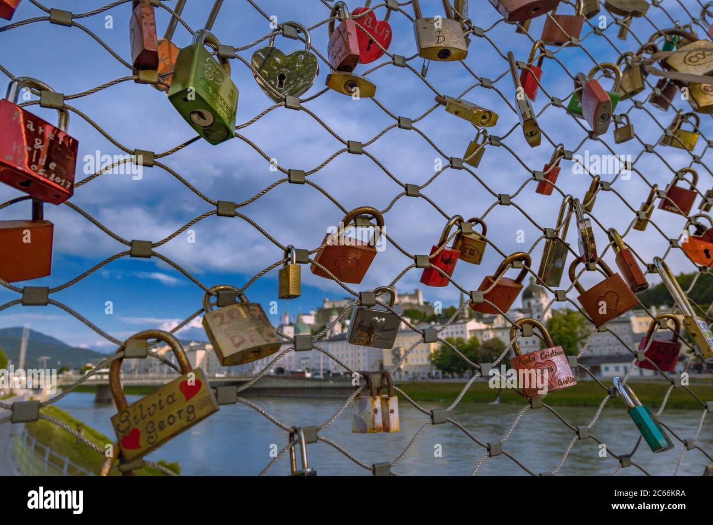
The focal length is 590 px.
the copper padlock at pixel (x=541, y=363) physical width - 3.6cm
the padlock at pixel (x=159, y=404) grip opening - 5.0cm
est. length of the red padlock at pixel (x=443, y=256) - 5.4cm
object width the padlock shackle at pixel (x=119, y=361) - 3.9cm
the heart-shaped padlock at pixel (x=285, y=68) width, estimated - 3.8cm
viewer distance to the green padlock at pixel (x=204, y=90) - 28.1cm
